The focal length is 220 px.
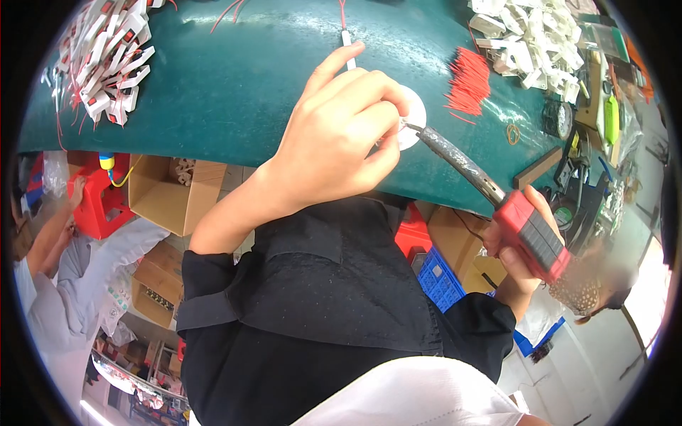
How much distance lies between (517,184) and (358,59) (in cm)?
35.4

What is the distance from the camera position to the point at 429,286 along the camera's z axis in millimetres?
1047

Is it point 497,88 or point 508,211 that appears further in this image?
point 497,88

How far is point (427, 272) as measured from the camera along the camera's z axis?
1.093 m

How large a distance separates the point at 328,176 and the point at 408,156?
0.176 meters

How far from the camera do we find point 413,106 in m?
0.184

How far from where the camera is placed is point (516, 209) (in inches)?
4.73

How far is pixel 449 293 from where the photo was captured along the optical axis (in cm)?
90.1

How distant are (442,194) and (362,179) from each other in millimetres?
210

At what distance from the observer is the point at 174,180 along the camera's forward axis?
85.9cm

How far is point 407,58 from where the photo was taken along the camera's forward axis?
21.3 cm

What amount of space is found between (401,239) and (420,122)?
0.705 metres

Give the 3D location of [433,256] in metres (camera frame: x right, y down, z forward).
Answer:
(0.469, 0.225, 1.069)

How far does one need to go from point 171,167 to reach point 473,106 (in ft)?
3.837

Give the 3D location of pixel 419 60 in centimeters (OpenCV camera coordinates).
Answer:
(9.6, -19.5, 21.5)

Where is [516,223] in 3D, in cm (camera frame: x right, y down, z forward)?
(12.3, 0.7, 12.0)

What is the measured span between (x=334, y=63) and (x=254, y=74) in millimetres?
132

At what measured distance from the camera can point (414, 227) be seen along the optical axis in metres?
0.879

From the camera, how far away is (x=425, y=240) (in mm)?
826
